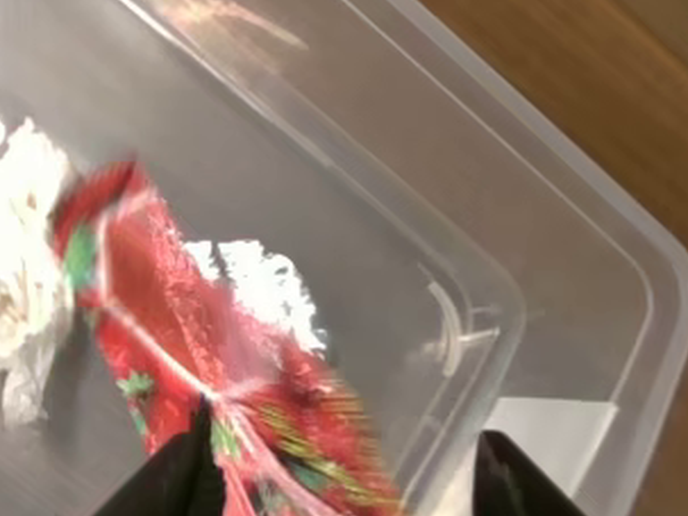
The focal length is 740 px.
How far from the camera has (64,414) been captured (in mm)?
254

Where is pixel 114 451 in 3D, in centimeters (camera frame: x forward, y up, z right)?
(25.7, -6.6, -7.9)

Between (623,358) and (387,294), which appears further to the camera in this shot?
(387,294)

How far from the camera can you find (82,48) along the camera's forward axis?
0.939 feet

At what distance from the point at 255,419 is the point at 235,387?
0.012 m

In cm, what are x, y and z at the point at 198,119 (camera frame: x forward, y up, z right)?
(29.5, 5.6, -5.9)

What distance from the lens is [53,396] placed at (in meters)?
0.254

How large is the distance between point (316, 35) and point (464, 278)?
122 millimetres

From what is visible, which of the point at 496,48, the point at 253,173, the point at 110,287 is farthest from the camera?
the point at 496,48

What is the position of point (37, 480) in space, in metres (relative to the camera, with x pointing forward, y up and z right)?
(0.246, -0.073, -0.101)

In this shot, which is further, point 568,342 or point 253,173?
point 253,173

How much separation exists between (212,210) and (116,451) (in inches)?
3.71

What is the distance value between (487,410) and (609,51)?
0.206 metres

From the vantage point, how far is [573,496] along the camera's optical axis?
0.687ft

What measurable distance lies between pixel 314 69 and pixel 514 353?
0.143 meters

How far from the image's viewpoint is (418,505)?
28.4cm

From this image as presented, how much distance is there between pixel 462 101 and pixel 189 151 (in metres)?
0.115

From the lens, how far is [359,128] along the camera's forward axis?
29.0 centimetres

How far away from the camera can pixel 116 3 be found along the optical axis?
294 mm

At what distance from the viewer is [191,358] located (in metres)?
0.245

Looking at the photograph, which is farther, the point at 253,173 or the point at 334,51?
the point at 253,173

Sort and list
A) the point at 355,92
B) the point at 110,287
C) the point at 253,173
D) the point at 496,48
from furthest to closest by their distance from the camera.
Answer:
the point at 496,48
the point at 253,173
the point at 355,92
the point at 110,287

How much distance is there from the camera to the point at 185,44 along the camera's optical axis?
298mm
